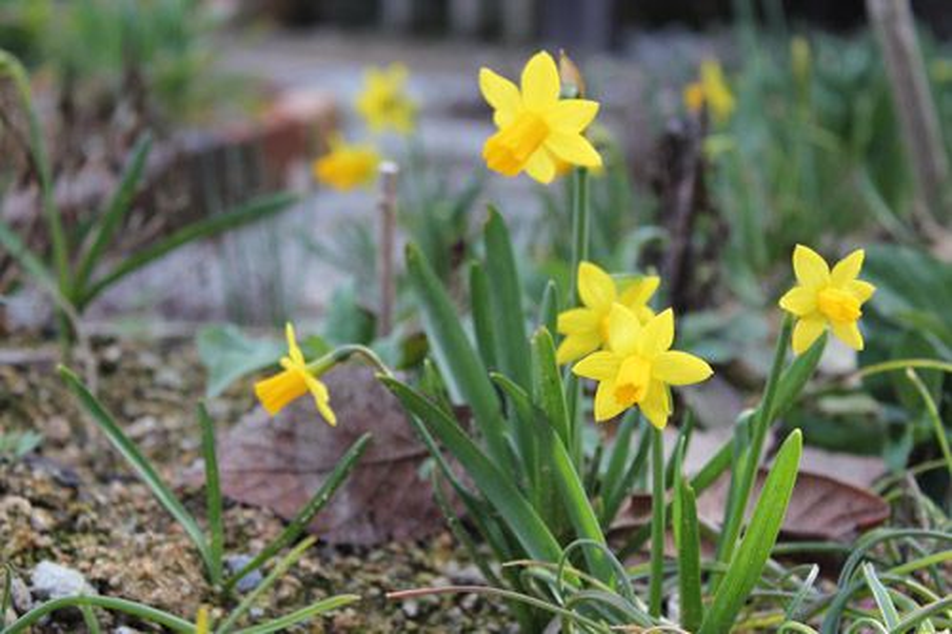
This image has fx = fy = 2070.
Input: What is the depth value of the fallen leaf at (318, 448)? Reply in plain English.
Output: Looks like 97.8cm.
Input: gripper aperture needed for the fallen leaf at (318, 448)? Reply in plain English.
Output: The fallen leaf at (318, 448): about 10.2cm.
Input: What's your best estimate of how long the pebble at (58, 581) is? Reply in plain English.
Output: Somewhere around 2.7cm.
